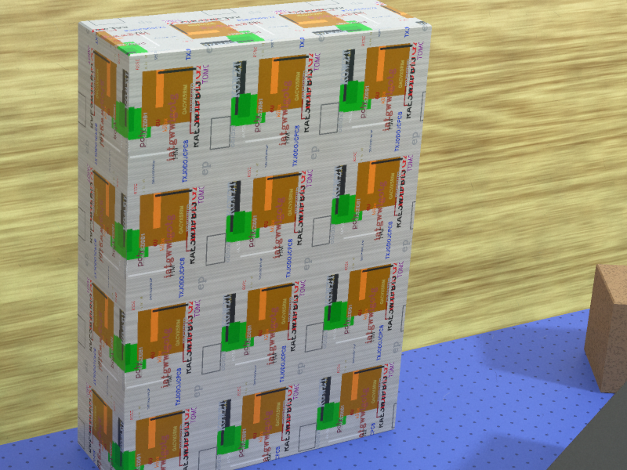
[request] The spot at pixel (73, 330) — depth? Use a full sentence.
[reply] From where the picture was taken, the spot at pixel (73, 330) is about 117.4cm away.
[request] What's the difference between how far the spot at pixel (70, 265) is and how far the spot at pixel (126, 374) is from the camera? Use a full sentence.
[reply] Subtracting the depth of the spot at pixel (126, 374) from that of the spot at pixel (70, 265) gives 41.6cm.
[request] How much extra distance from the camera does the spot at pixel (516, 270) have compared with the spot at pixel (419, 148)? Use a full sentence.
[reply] Relative to the spot at pixel (419, 148), the spot at pixel (516, 270) is further back by 62.4cm.
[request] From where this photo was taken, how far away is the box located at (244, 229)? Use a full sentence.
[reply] The box located at (244, 229) has a depth from the camera of 74.0cm.
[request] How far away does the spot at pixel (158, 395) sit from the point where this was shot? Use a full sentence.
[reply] From where the picture was taken, the spot at pixel (158, 395) is about 75.0cm away.
